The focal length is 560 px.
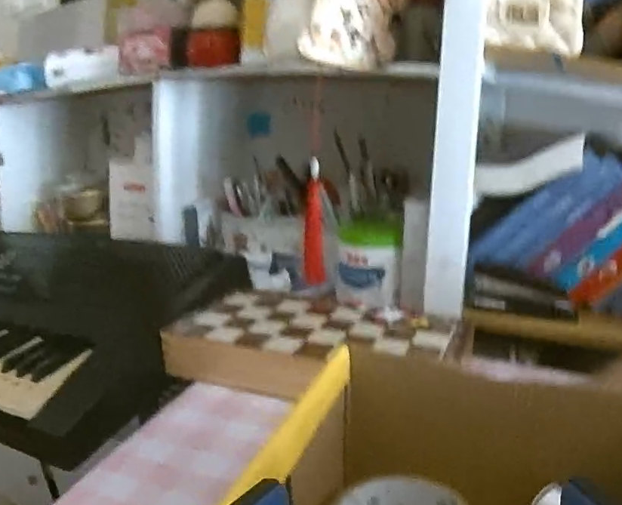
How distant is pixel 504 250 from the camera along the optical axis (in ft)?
2.008

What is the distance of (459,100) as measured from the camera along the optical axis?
0.517 meters

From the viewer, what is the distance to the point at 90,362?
506 millimetres

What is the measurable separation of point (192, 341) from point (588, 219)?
17.08 inches

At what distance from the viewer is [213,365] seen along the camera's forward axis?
505 millimetres

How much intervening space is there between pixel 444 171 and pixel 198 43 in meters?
0.358

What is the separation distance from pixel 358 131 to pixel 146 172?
0.320 metres

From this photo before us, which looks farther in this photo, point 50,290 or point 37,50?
point 37,50

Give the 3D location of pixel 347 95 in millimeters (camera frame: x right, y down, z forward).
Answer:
(48, -241, 843)

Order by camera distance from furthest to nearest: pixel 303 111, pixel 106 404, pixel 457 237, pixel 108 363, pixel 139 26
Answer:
pixel 303 111 > pixel 139 26 > pixel 457 237 > pixel 108 363 > pixel 106 404

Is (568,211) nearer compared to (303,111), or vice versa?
(568,211)

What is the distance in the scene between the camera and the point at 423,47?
60.1cm

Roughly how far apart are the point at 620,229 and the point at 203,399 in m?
0.467

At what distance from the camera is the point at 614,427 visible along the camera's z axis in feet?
0.888

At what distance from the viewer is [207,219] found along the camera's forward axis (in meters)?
0.825

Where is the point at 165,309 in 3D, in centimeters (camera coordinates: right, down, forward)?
(-15.4, 5.6, 58.0)

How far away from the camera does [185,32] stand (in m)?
0.702

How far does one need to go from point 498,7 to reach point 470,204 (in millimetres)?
204

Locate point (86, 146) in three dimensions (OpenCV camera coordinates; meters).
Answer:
(-0.460, -0.225, 1.073)

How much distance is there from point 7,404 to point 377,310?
378 millimetres

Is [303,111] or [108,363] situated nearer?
[108,363]

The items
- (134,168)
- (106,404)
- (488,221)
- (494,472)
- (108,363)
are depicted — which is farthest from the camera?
(134,168)

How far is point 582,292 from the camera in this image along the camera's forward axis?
1.903ft
